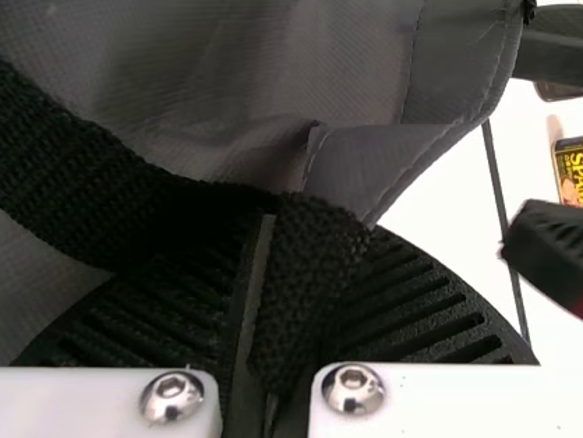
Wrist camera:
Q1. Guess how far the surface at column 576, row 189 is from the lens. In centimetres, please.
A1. approximately 64.1 cm

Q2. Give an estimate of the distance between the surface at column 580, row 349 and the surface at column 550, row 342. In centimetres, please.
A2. approximately 7.7 cm

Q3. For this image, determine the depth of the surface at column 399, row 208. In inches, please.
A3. approximately 19.0 in

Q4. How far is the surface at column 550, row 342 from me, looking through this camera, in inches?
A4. approximately 24.5 in

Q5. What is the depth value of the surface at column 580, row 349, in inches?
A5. approximately 26.2 in

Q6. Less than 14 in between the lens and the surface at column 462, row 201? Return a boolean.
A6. false

